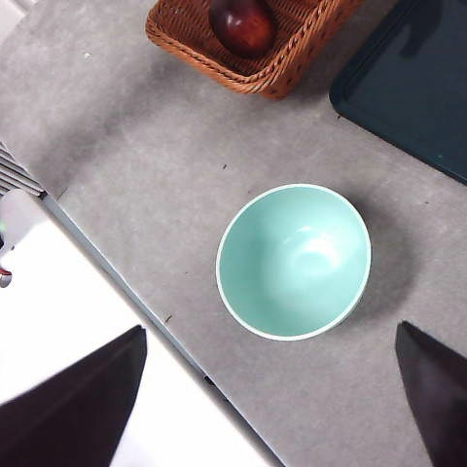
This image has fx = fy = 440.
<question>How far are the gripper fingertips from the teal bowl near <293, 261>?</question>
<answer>approximately 25.2cm</answer>
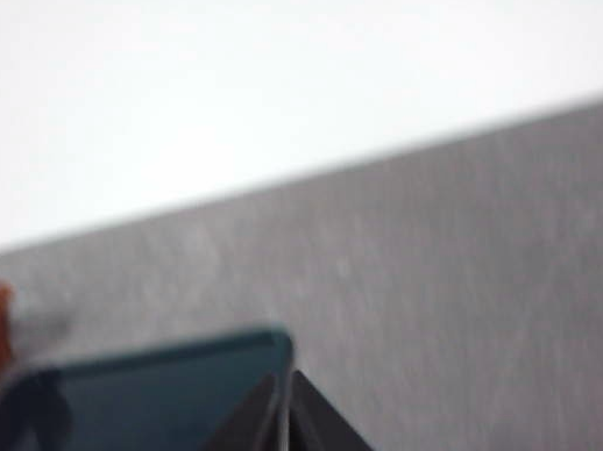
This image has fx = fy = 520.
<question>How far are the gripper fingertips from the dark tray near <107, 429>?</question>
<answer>approximately 30.6cm</answer>
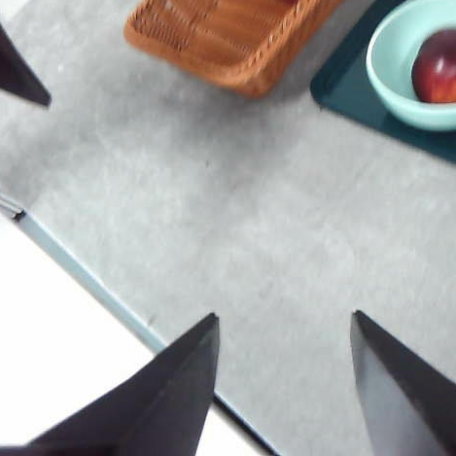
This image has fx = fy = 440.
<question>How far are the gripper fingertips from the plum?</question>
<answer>approximately 27.7cm</answer>
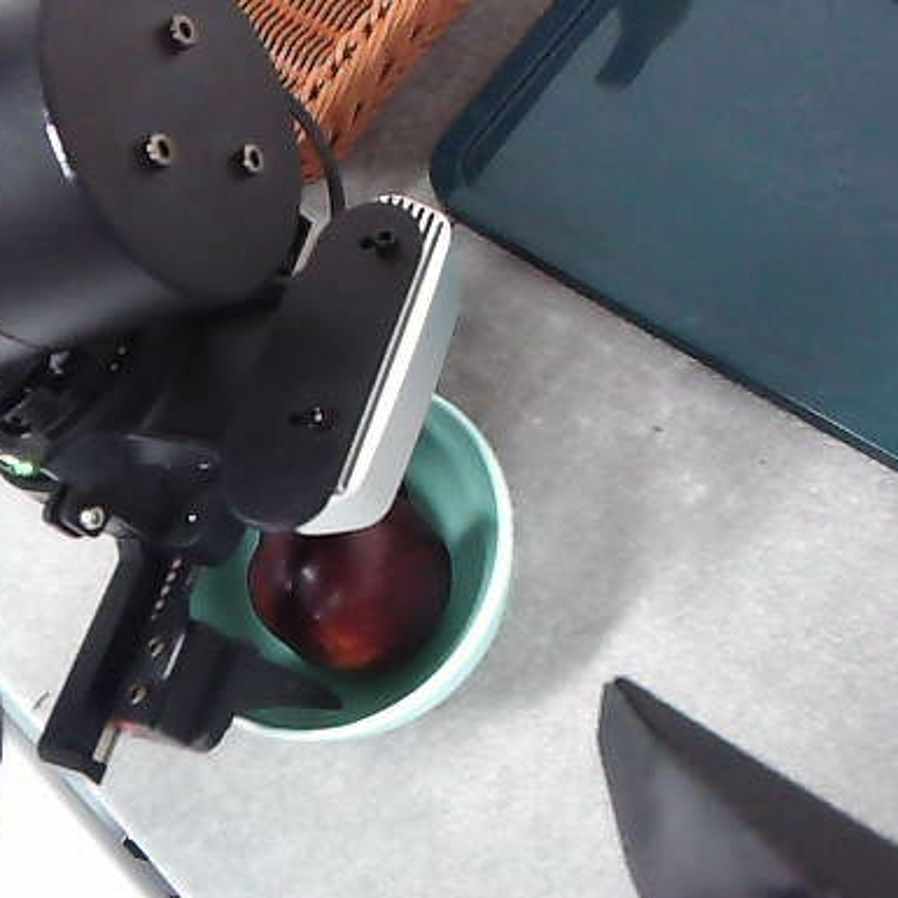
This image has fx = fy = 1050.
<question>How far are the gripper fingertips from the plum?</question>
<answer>approximately 18.3cm</answer>
